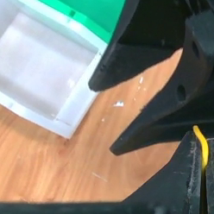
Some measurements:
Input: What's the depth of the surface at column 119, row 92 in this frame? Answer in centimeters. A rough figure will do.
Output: Approximately 49cm.
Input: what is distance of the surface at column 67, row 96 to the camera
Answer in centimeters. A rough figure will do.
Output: Around 51cm.
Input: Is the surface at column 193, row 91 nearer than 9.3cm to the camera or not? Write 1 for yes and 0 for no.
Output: 0
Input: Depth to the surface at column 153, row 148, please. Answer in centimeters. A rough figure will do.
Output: 47cm.
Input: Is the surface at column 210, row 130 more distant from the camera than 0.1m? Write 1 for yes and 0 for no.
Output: 1
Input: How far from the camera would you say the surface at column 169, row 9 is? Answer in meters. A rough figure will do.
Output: It's about 0.22m away.
